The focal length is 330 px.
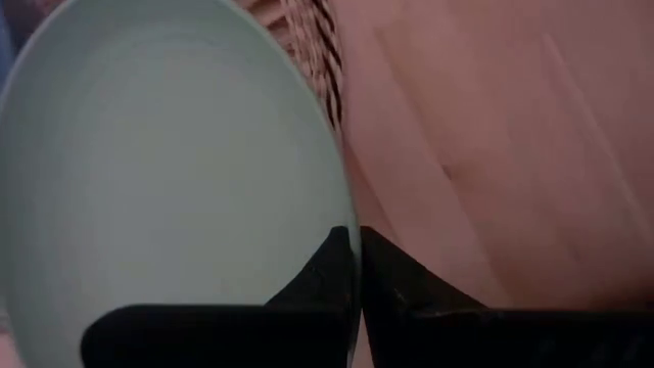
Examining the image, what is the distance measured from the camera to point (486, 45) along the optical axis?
8.32 inches

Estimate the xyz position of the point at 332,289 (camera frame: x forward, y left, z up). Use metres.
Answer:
(0.065, -0.001, -0.020)

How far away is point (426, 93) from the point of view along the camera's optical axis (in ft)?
0.714

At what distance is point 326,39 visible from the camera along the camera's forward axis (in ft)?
0.728

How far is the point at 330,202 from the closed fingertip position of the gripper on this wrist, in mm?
21

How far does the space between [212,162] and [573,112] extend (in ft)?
0.715

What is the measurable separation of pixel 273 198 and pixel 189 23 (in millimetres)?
74

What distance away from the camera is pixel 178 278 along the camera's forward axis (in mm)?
154

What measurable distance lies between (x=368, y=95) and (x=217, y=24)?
0.122m

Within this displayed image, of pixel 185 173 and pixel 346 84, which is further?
pixel 346 84

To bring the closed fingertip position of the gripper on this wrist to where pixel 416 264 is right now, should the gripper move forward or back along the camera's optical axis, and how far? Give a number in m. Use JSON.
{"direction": "back", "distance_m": 0.031}

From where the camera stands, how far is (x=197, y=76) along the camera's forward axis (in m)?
0.132

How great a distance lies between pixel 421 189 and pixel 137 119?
168mm

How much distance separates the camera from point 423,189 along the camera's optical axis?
0.725ft

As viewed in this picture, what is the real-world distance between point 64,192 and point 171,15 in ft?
0.329

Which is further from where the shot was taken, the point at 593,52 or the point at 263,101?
the point at 593,52

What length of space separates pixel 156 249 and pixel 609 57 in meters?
0.282

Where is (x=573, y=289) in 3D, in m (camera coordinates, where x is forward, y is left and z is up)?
(0.211, -0.158, -0.066)

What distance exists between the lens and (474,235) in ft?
0.716

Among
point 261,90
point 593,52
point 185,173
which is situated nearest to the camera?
point 261,90

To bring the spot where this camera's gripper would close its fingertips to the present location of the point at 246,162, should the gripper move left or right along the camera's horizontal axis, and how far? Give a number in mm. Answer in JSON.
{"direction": "left", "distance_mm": 44}

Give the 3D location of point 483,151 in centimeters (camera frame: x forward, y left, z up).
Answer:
(21.5, -10.1, 2.3)

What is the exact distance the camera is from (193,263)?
152mm

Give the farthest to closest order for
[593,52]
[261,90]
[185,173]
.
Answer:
[593,52], [185,173], [261,90]

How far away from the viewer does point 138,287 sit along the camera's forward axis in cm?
15.9

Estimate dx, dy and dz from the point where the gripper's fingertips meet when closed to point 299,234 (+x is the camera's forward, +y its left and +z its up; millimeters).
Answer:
(20, 22, 1)
